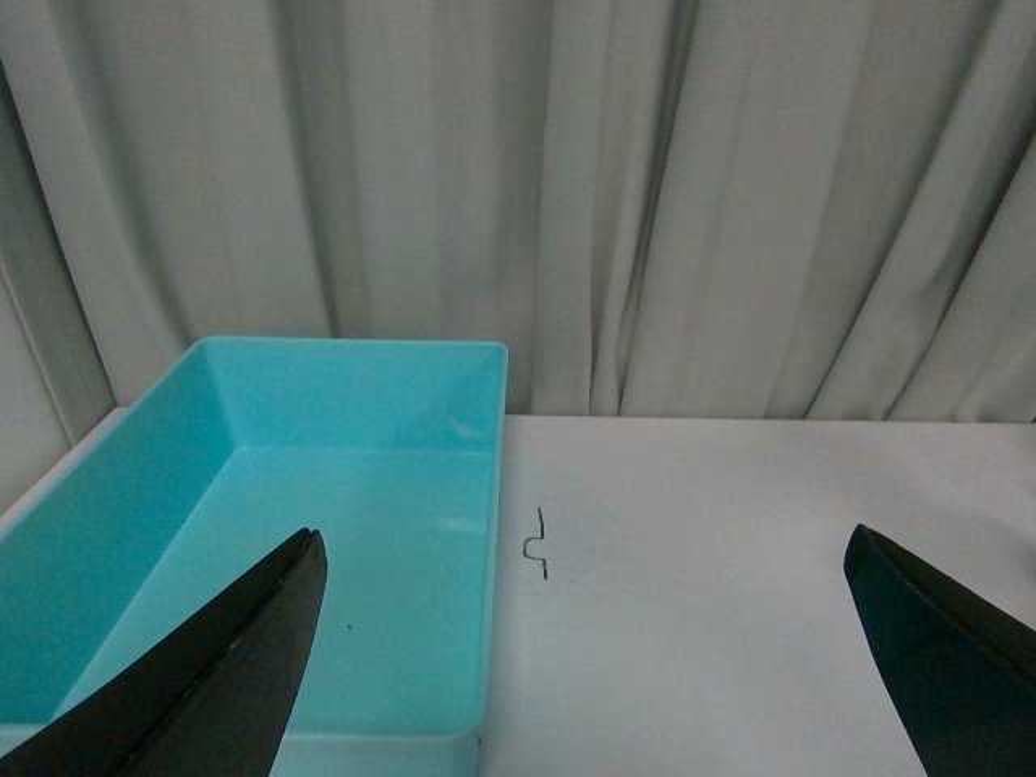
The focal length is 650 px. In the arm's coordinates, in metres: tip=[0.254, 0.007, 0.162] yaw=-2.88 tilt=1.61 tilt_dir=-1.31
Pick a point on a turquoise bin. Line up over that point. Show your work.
Turquoise bin: at (261, 534)
Going straight down, the gripper lands: below the image
Offset right in the image ≈ -0.183 m
Offset up in the image ≈ 0.285 m
Image right, in the arm's axes = (cos(yaw), sin(yaw)) = (cos(-2.88), sin(-2.88)) = (-0.966, -0.259)
Image up, in the arm's axes = (-sin(yaw), cos(yaw)) = (0.259, -0.966)
Move = offset right × image right + offset up × image up = -0.183 × (-0.966, -0.259) + 0.285 × (0.259, -0.966) = (0.251, -0.228) m
Goal = tip + move = (0.254, 0.007) + (0.251, -0.228) = (0.505, -0.221) m
Distance to move = √(0.251² + (-0.228)²) = 0.339 m
Lined up before the move (within 0.02 m)? 0.339 ≥ 0.02, so no
